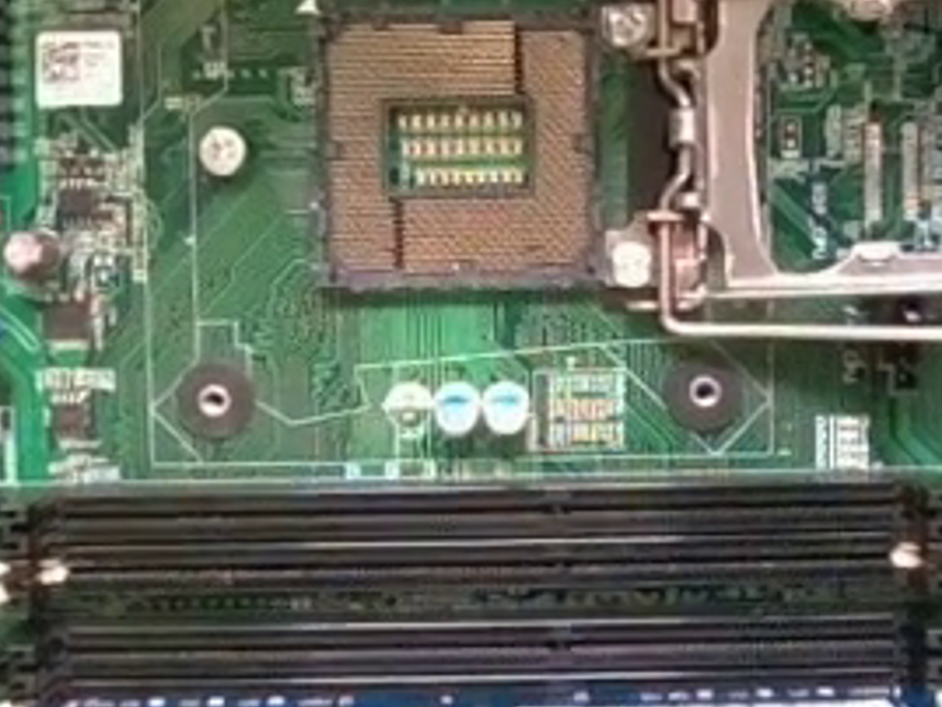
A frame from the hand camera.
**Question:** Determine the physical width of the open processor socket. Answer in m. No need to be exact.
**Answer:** 0.04 m

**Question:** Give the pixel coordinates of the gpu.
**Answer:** no gpu in view

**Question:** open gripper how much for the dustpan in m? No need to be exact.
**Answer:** not in frame

